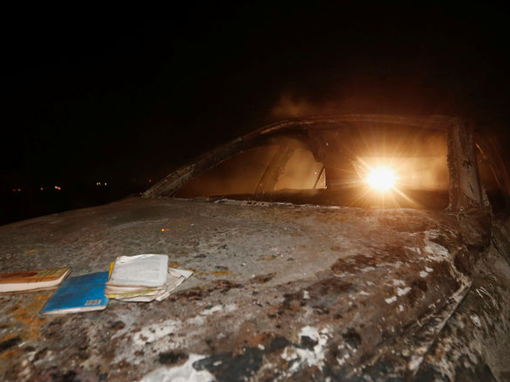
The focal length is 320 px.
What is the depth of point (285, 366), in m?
0.482
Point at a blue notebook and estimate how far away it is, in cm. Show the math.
Pixel: (79, 294)
Opposite edges: (40, 312), (109, 276)
Size in the image = sqrt((109 - 40)^2 + (312 - 276)^2) = 78 px
Actual size: about 15.0 cm
Depth = focal length * actual size / size in the image = 320 * 15.0 / 78 = 61.5 cm
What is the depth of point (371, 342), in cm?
53.9
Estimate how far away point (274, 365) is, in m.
0.480
